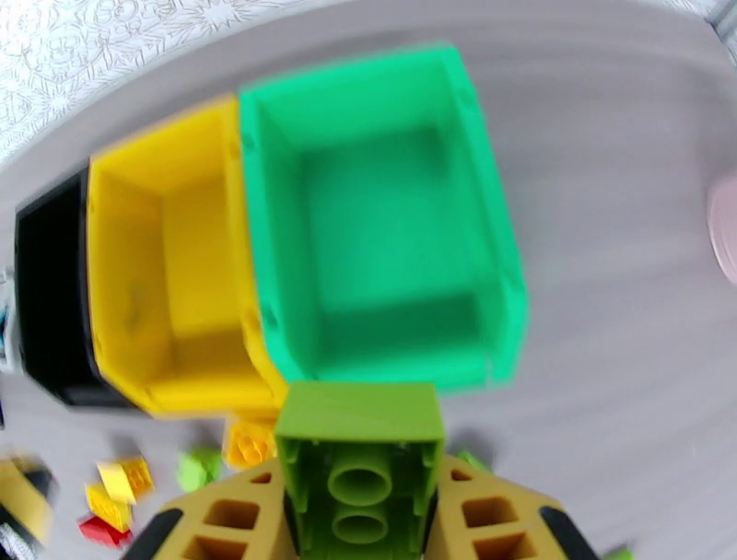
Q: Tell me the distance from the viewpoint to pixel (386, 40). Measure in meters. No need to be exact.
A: 0.26
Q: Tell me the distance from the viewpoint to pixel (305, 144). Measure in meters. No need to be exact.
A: 0.24
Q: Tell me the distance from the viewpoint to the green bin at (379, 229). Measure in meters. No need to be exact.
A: 0.25
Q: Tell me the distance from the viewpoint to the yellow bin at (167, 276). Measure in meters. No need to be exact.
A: 0.26
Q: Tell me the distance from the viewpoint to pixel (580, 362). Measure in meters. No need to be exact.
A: 0.23
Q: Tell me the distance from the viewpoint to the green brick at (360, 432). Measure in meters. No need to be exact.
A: 0.06
